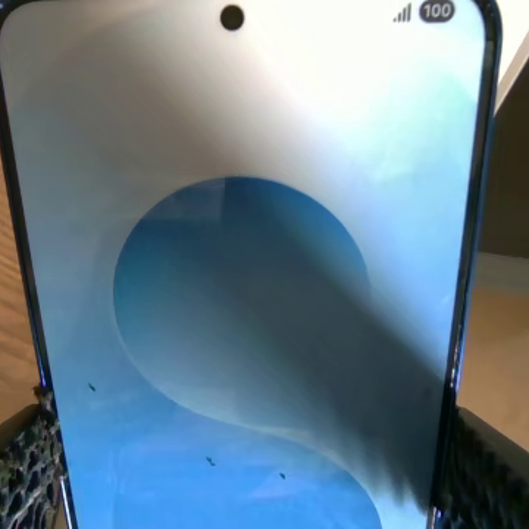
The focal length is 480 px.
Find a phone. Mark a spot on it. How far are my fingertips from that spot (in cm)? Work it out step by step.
Where the fingertips would meet: pixel (246, 434), depth: about 9.5 cm
Phone: pixel (243, 140), depth: about 7.3 cm
Ahead = object depth - fingertip depth = 7.3 - 9.5 = -2.2 cm
Right of the fingertips: about 0.0 cm
Down from the fingertips: about -5.3 cm
Total distance = sqrt(ahead^2 + right^2 + down^2) = sqrt((-2.2)^2 + 0.0^2 + (-5.3)^2) = 5.7 cm
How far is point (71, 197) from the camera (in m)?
0.078
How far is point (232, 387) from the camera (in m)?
0.086
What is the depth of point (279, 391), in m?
0.086
